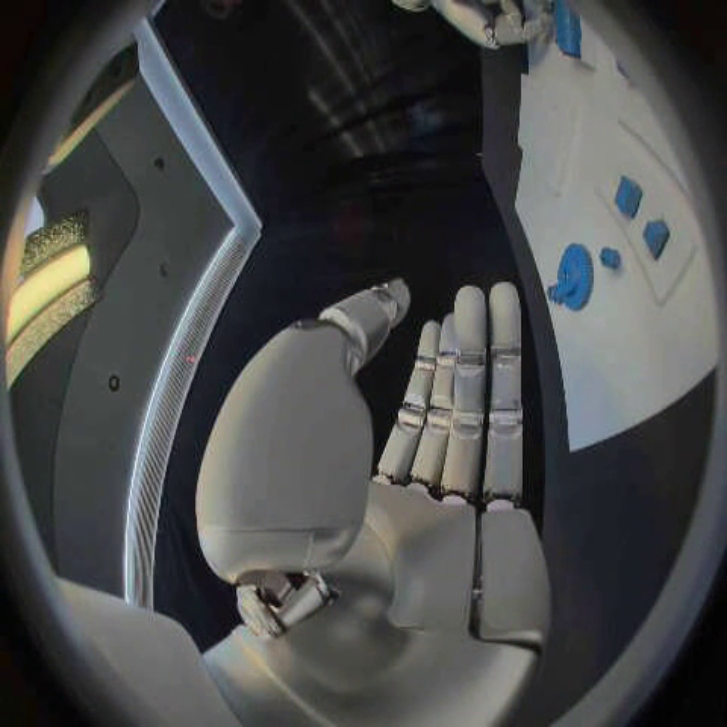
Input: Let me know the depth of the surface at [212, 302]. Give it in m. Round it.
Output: 1.28
